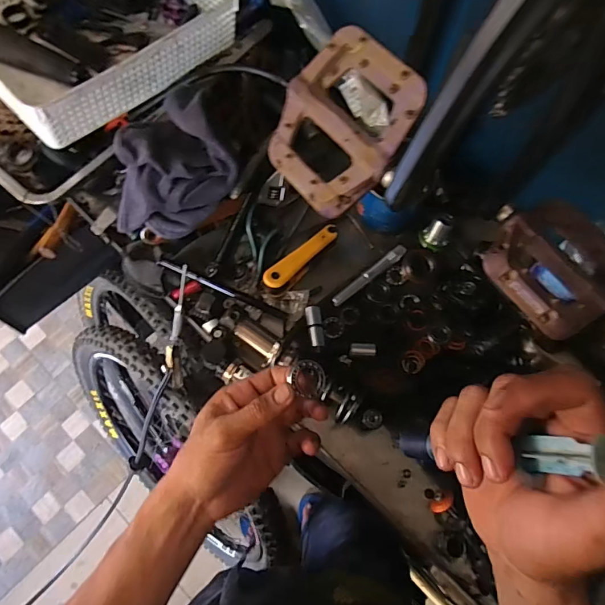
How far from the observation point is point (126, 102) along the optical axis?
57.0 cm

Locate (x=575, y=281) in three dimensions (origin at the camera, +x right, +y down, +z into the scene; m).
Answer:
(0.207, -0.016, 0.333)

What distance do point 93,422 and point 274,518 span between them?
80.7cm

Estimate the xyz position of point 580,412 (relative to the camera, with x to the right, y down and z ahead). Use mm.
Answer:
(136, 54, 214)

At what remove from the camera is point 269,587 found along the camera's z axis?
47.0 centimetres

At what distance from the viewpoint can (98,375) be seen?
3.656 ft

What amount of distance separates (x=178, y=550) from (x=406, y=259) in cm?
45.1

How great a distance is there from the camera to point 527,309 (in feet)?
1.074

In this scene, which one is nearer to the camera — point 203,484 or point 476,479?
point 476,479

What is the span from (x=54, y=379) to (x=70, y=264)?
29.35 inches

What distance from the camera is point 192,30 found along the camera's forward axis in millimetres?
567

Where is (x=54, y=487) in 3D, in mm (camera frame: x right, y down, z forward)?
(-734, 547, 1296)

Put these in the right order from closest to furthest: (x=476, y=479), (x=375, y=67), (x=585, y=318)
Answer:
(x=476, y=479) → (x=375, y=67) → (x=585, y=318)

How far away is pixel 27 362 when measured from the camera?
141.0cm

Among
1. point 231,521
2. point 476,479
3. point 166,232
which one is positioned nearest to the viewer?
point 476,479

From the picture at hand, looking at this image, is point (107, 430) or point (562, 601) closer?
point (562, 601)

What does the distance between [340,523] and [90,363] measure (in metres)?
0.690

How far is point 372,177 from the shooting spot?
0.294m

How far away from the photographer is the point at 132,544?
339mm

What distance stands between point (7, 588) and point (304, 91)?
1522 mm

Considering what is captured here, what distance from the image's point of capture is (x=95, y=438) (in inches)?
52.93

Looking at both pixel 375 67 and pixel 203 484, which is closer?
pixel 375 67

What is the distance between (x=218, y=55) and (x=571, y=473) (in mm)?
637
